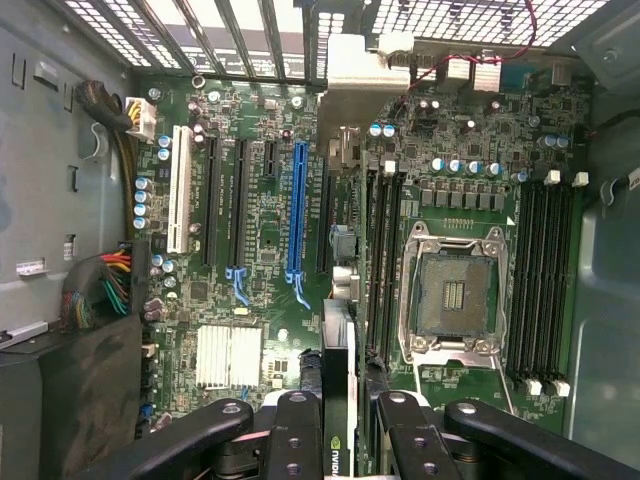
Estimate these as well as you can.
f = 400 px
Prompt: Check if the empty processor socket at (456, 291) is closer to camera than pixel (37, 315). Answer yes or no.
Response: no

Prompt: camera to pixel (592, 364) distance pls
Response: 26.9cm from the camera.

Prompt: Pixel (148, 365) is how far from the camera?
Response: It's about 27.7cm away.

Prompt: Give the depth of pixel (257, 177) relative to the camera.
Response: It's about 27.9cm away.

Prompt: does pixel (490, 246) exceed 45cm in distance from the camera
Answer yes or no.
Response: no

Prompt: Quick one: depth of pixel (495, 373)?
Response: Depth: 28.8cm.

